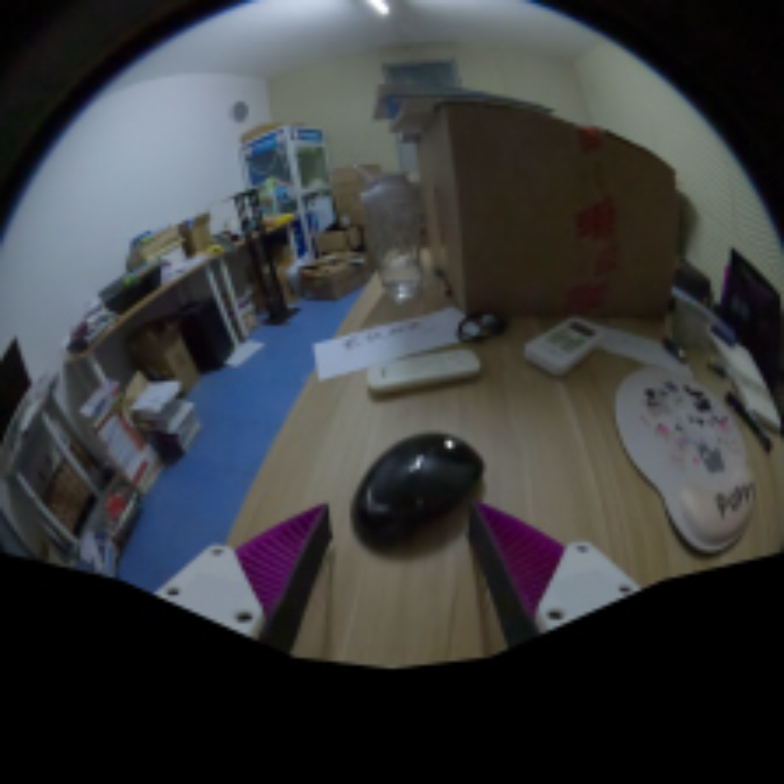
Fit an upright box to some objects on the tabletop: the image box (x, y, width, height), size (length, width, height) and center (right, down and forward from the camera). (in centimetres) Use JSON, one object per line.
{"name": "black computer mouse", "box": [350, 434, 133, 112], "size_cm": [9.6, 5.4, 3.3], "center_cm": [1.5, 6.8, 20.8]}

